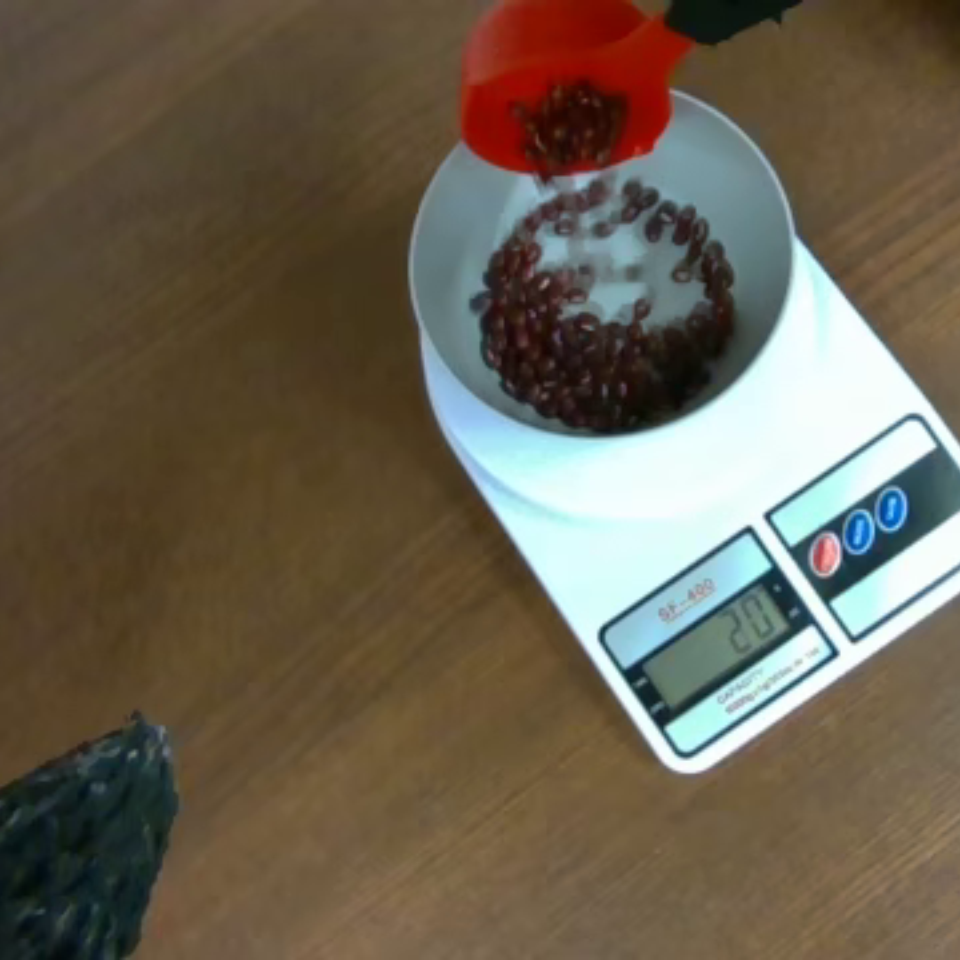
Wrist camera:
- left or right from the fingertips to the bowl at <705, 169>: right
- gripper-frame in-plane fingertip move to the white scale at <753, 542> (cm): right: 5.9, down: 8.4
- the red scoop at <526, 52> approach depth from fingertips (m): 0.167
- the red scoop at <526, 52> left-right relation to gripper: left
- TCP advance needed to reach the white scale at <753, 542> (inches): 7.8
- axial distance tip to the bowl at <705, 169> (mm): 236
